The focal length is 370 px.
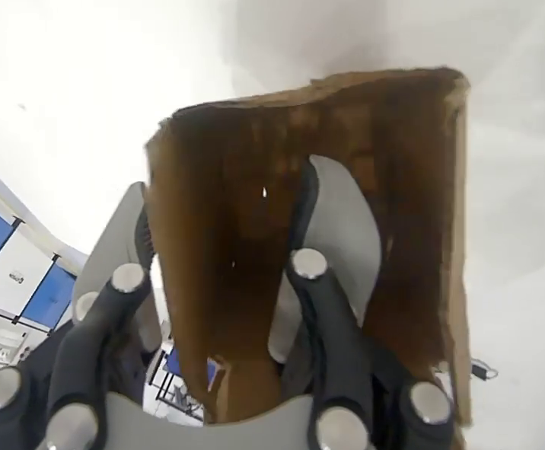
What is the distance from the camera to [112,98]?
23.4 cm

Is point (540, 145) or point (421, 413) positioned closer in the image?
point (421, 413)

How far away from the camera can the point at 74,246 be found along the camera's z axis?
723mm

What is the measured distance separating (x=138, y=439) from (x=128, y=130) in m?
0.25

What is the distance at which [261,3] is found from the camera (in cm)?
14.3

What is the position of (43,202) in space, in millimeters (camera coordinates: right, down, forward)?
(-355, -35, 528)

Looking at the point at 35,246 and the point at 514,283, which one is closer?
the point at 514,283

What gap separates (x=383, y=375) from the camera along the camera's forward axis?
8.4cm

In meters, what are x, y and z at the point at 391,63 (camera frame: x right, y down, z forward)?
(0.051, -0.067, 0.153)

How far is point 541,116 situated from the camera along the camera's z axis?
0.510 feet

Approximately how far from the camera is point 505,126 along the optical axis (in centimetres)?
16.5

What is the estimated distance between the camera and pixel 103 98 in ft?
0.78

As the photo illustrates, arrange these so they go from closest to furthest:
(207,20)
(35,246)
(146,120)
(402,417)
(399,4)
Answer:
1. (402,417)
2. (399,4)
3. (207,20)
4. (146,120)
5. (35,246)

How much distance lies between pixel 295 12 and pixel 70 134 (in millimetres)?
248

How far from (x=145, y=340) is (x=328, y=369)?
42 millimetres

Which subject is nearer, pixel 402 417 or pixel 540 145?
pixel 402 417

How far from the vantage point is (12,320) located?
13.517 feet

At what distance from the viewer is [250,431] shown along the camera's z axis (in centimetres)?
6.6

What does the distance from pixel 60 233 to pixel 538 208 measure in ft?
2.33

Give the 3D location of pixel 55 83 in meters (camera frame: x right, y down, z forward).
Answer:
(-0.158, -0.107, 0.240)

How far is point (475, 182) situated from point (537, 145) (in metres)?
0.04

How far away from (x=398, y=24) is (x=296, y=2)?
3.9 centimetres

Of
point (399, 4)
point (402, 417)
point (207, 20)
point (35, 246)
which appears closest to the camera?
point (402, 417)
